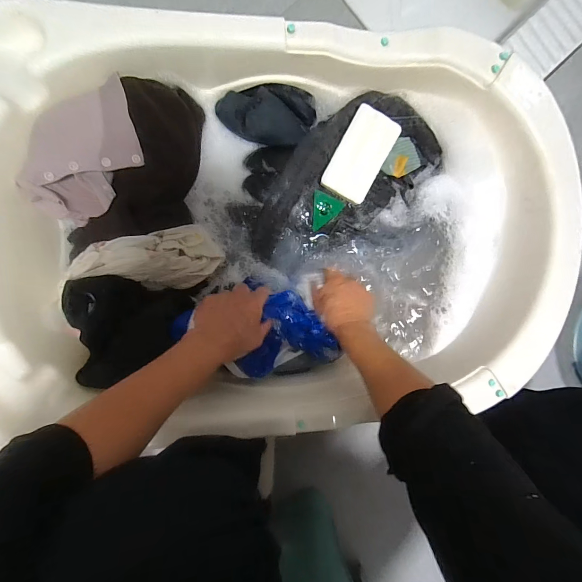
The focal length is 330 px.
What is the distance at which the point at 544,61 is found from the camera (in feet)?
2.203

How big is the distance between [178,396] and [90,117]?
343 mm

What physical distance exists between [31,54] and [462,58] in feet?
1.701

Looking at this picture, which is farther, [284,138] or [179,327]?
[284,138]

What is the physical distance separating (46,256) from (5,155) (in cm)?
12.7

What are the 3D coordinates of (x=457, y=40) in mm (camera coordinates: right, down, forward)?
(212, -320, 428)

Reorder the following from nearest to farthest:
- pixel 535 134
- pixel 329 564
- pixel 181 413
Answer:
pixel 181 413 < pixel 535 134 < pixel 329 564

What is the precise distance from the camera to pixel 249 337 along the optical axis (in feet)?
1.484

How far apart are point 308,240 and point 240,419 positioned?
0.898 ft

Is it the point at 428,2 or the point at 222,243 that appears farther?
the point at 428,2

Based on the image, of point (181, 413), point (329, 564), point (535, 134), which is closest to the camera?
point (181, 413)

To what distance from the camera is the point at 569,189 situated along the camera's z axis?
0.461m

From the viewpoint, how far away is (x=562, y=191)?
0.458m

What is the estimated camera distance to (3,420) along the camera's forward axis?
0.399m

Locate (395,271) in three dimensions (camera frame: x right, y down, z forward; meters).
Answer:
(0.169, -0.031, 0.541)

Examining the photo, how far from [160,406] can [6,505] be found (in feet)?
0.418

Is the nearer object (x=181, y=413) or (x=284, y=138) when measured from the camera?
(x=181, y=413)

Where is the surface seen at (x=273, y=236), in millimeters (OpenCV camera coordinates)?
(-27, -83, 511)

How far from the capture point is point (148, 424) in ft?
1.053

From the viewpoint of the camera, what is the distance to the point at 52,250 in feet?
1.512

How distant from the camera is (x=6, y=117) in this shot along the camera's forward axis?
0.375m

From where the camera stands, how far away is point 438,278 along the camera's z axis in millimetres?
538

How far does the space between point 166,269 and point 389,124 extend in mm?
366
